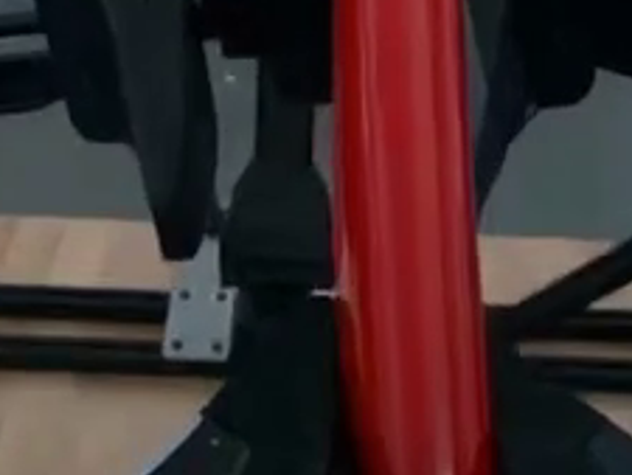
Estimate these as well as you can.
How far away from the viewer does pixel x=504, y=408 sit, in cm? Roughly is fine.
8 centimeters or so.

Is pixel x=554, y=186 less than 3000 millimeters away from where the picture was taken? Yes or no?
yes

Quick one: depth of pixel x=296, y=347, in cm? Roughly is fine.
About 9 centimeters.

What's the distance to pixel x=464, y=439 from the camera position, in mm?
Maybe 79 millimeters.

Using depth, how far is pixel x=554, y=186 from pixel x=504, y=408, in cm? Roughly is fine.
Estimated: 223 centimeters.

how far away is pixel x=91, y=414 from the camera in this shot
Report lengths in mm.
It's roughly 673 millimeters from the lens.

